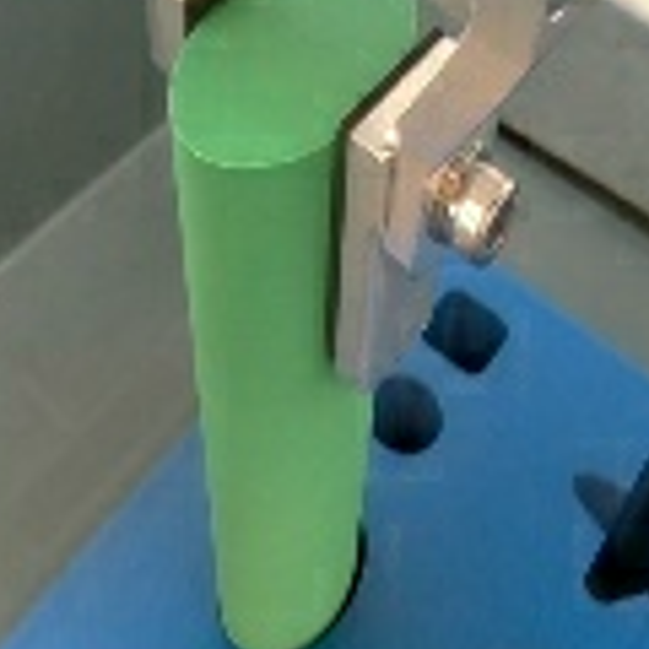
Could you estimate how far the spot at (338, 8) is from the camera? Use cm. Approximately 13.0 centimeters.
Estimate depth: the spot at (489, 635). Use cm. Approximately 21.2 centimeters.
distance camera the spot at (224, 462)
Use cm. Its depth is about 15.7 centimeters.
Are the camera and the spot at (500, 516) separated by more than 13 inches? No.
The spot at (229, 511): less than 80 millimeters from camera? No.
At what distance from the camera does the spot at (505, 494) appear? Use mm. 235 millimeters from the camera.
